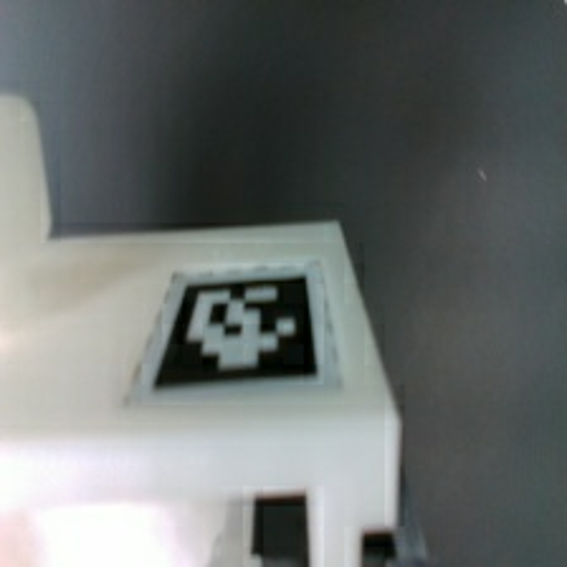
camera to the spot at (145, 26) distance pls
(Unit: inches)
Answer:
roughly 5in
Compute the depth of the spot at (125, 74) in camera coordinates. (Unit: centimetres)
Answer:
roughly 13cm
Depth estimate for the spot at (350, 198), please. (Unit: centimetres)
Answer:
roughly 14cm
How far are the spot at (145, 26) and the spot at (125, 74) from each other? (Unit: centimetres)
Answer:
roughly 1cm
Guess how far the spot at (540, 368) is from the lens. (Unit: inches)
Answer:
roughly 6in
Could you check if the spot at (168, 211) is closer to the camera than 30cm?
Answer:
yes
